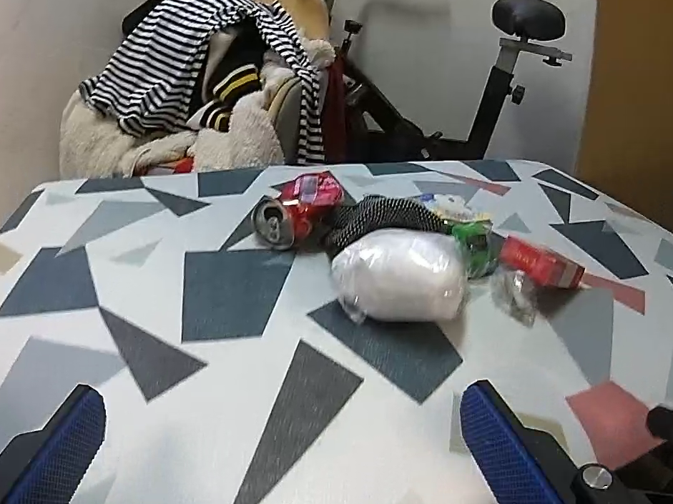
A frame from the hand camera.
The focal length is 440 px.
closest to cam between the crushed red can at x=284, y=221 and the white plastic bag at x=408, y=276?
white plastic bag
longest dimension the white plastic bag at x=408, y=276
In cm, please. Just the number.
10
Edge to edge, how wide is the white plastic bag at x=408, y=276? In cm, please. Just the number.
7
